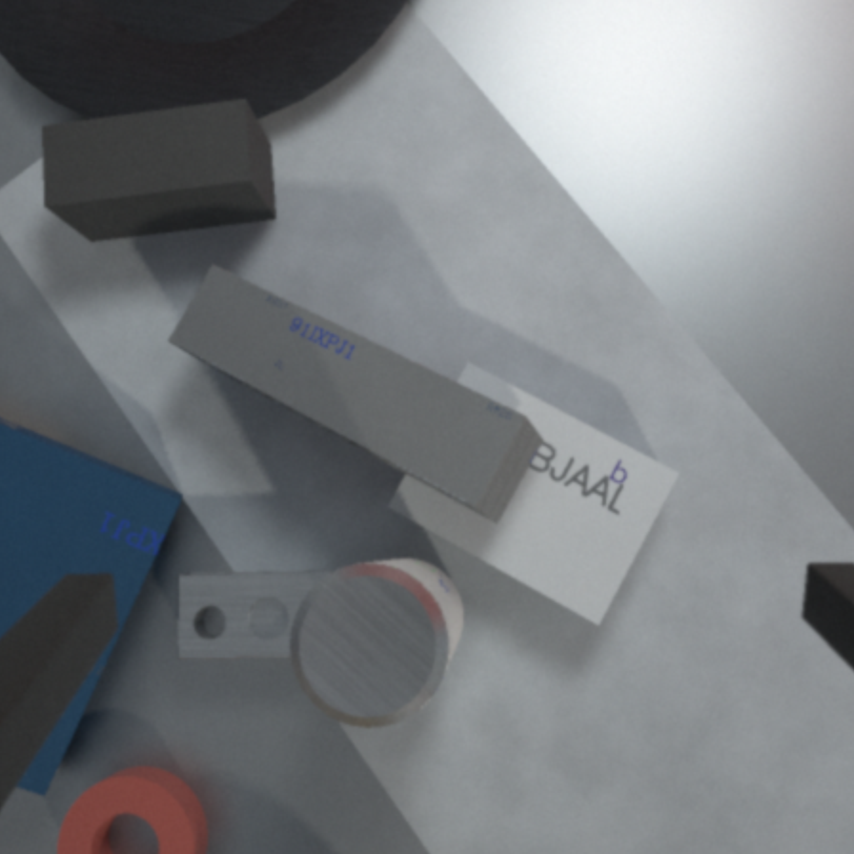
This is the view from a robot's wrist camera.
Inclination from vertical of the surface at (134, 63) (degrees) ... 76
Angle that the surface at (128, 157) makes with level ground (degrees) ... 0
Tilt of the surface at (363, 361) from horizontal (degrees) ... 14
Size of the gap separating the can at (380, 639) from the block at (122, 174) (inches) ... 7
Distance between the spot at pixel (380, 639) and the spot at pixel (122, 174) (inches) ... 10
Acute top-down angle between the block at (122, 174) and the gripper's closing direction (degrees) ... 4
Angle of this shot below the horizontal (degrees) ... 81
